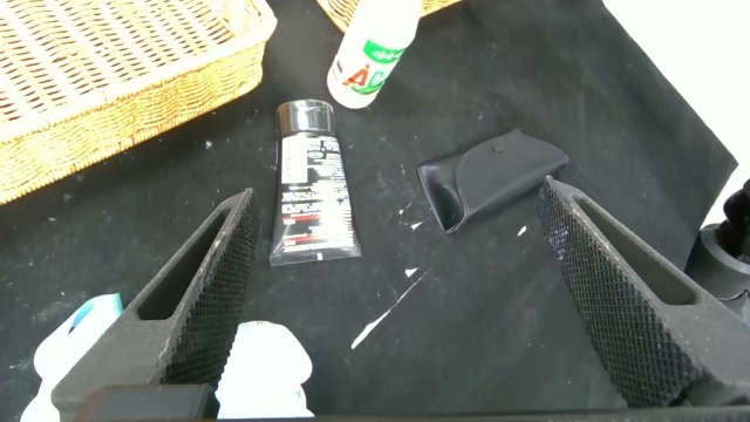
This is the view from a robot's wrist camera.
Across, is the black pouch @ (x=475, y=181) bigger than 5 in? -> Nope
